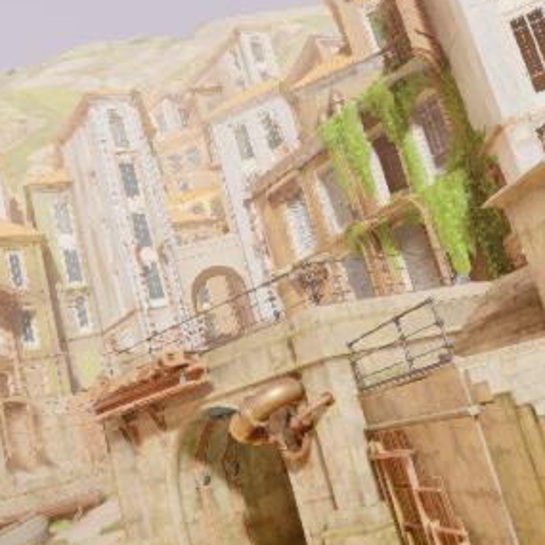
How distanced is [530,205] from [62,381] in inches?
1393

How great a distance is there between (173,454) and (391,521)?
244 inches

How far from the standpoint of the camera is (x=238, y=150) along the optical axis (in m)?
45.3

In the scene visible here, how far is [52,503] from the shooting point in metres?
24.1

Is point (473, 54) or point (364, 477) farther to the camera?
point (473, 54)

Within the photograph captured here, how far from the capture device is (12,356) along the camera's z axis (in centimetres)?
3825

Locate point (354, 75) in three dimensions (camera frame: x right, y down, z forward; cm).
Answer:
(387, -919, 2941)

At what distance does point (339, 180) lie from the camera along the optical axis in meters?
26.5

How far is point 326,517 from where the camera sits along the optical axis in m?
11.6

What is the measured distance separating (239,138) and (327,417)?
1418 inches

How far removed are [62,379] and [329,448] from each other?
31.5 metres

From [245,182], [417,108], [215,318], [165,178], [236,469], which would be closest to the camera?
[236,469]

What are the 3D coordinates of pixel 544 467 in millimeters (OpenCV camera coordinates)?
(3315, 2394, 7343)

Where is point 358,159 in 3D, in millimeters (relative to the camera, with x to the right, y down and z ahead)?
(3421, -4419, 24627)

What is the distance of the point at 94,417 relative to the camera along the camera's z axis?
15576mm

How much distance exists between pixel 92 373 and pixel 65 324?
13.5 feet

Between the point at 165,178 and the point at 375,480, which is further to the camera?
the point at 165,178

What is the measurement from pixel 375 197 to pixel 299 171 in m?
4.52

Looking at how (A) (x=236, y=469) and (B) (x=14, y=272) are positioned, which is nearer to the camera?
(A) (x=236, y=469)

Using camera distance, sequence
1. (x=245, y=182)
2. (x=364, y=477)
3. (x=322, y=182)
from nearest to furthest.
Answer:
(x=364, y=477) → (x=322, y=182) → (x=245, y=182)

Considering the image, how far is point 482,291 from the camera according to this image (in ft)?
49.5

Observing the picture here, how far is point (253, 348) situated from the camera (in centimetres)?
1344

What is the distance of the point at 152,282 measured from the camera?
42.2 metres
